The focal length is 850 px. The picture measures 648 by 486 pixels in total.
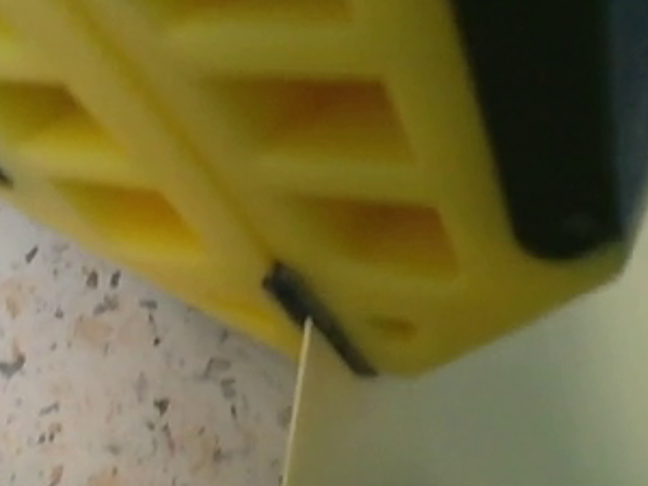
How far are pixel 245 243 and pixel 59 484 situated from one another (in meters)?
0.058

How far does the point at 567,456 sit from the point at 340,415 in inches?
2.07

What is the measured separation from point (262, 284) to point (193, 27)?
2.8cm

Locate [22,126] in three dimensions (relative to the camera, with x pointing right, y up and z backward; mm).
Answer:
(-22, 9, -62)

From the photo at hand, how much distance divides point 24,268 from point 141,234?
0.168 feet

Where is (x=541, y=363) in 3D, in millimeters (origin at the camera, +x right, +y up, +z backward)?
(31, -18, -123)

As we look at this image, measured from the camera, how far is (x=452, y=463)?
0.345 ft

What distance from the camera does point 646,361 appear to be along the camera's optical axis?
143 mm

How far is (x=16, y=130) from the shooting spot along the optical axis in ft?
0.204

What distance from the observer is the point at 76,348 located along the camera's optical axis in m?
0.114

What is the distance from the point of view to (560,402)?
0.412 feet

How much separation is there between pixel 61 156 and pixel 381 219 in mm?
24

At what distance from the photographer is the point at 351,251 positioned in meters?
0.064

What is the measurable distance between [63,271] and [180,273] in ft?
0.166

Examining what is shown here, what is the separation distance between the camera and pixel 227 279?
0.071m

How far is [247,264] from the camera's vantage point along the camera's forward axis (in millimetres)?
68

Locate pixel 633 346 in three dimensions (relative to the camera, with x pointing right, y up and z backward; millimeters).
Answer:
(52, -17, -141)

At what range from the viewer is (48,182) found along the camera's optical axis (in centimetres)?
6.6
